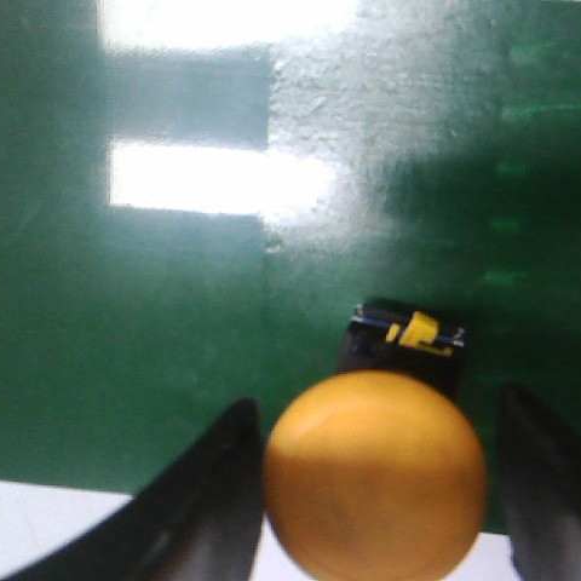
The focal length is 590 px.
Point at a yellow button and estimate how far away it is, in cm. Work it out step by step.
Location: (373, 473)
Edges: (264, 475), (485, 475)
Apparent size = 485 - 264 = 221 px
Actual size: about 3.9 cm
Depth = focal length * actual size / apparent size = 590 * 3.9 / 221 = 10.4 cm
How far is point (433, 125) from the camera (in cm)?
16.1
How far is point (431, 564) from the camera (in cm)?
10.3
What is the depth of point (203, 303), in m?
0.173
